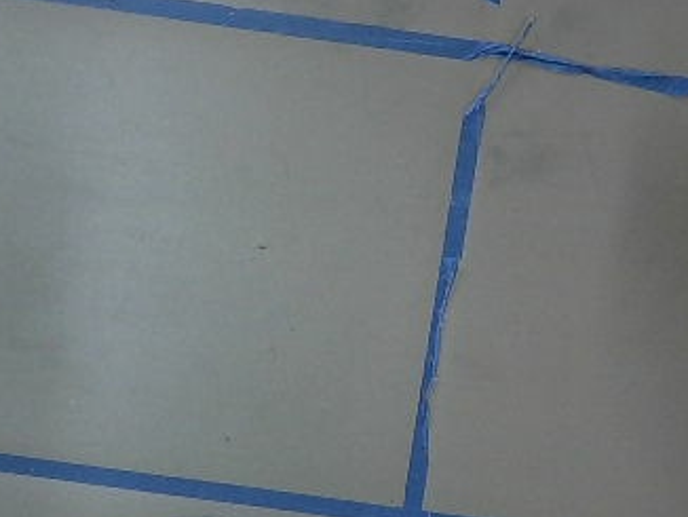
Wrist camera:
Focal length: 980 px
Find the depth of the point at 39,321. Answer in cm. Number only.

50.6

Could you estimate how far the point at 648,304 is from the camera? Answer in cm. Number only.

47.3

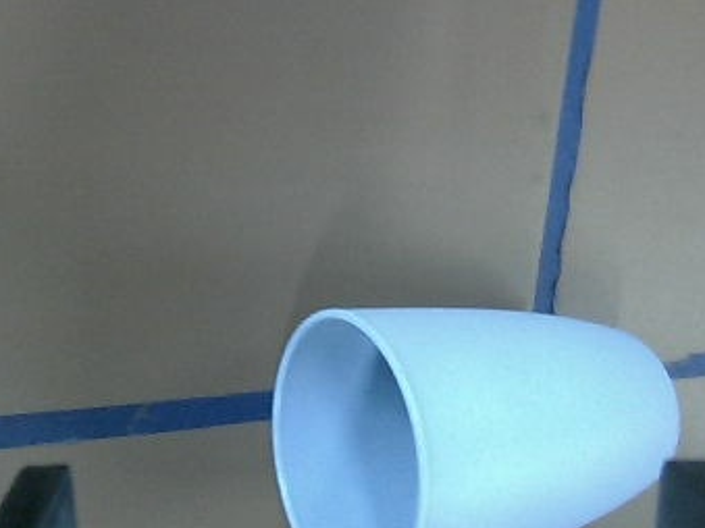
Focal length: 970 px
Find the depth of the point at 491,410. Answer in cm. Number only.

24.8

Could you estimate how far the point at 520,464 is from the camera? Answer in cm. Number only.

25.1

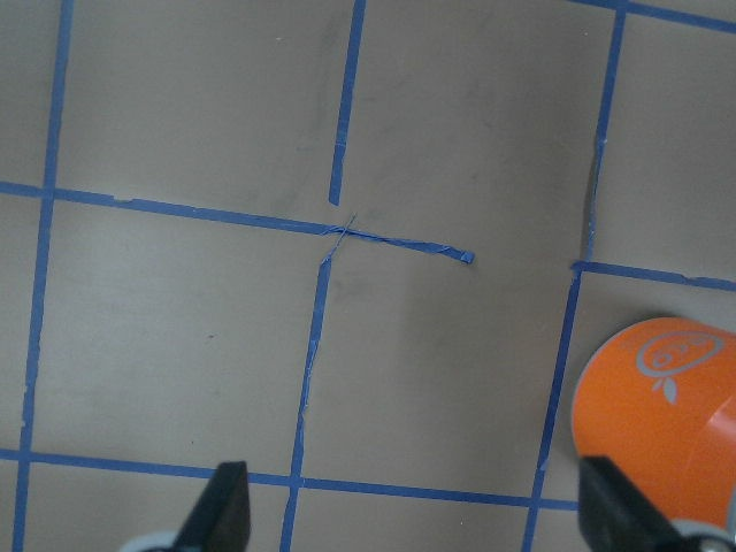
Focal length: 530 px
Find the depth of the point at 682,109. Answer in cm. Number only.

49.6

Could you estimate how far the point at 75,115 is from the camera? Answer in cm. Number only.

45.3

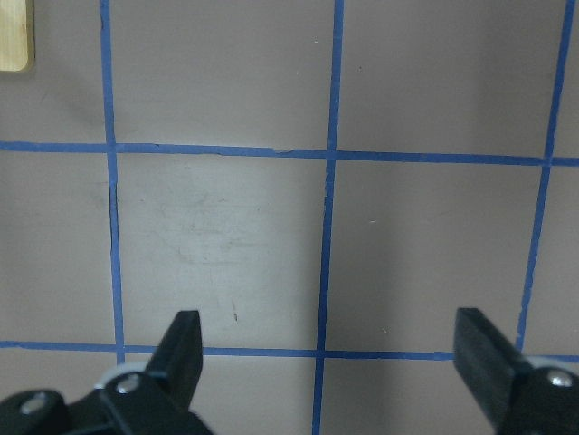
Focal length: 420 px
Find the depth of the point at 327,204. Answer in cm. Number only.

47.2

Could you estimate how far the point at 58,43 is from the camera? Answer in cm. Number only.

43.5

